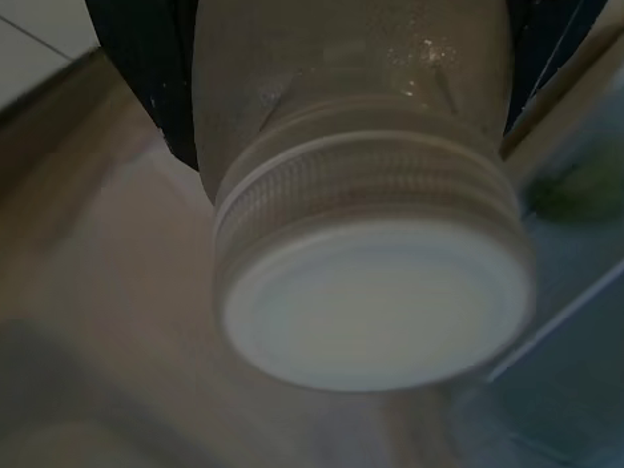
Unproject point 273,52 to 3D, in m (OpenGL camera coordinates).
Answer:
(-0.005, 0.024, -0.070)

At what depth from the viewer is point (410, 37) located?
0.070m

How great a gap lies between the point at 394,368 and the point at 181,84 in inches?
2.03

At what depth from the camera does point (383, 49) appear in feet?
0.226

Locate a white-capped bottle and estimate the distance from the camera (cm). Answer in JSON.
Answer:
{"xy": [369, 229], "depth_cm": 5.8}

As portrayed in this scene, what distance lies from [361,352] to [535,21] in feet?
0.172

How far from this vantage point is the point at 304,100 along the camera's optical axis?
0.067m

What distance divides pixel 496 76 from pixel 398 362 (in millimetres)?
42

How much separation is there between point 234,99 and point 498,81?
37mm

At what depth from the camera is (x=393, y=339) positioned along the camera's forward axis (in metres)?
0.074

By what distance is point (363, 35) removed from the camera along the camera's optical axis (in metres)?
0.069

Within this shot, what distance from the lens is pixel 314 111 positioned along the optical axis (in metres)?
0.065

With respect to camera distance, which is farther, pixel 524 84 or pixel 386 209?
pixel 524 84

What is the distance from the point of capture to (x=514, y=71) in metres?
0.080

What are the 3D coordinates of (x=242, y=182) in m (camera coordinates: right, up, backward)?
(-0.008, 0.006, -0.065)

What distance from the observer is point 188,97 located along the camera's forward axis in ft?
0.259
